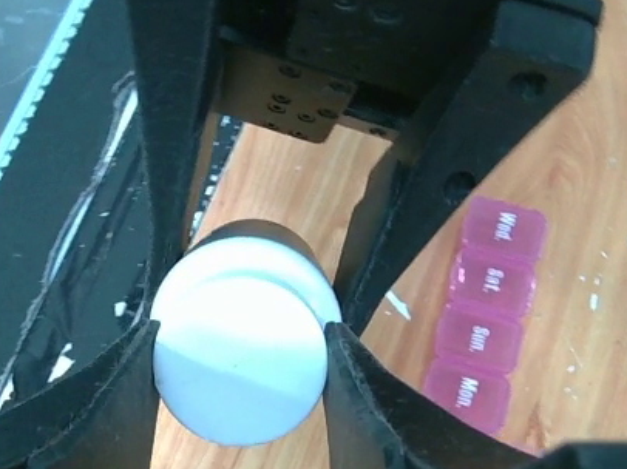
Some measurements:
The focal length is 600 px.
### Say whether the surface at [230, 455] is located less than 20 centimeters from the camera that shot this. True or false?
false

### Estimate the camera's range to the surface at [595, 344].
31.9 centimeters

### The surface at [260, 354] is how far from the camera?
12.7 centimeters

